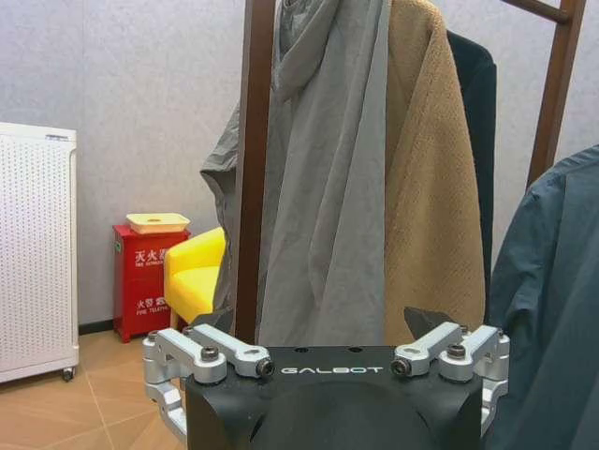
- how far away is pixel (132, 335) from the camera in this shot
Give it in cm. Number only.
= 182.1
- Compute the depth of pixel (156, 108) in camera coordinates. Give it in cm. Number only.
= 193.3
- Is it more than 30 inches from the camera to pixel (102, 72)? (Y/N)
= Y.
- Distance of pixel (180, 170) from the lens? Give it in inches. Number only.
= 81.1
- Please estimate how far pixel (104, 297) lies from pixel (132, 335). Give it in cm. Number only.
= 27.6
